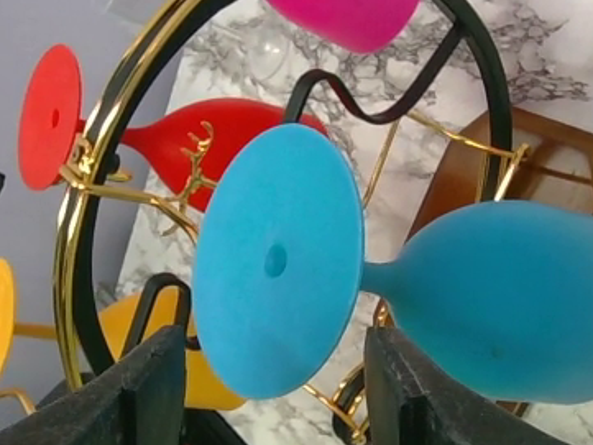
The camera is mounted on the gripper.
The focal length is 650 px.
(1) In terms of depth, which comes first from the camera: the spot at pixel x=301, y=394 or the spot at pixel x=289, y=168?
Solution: the spot at pixel x=289, y=168
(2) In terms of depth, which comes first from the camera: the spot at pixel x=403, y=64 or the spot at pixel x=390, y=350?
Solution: the spot at pixel x=390, y=350
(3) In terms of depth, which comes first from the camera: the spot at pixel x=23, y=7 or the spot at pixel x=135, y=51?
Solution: the spot at pixel x=135, y=51
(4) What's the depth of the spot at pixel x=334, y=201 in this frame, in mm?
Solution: about 162 mm
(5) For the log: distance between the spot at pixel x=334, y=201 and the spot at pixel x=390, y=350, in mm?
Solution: about 52 mm
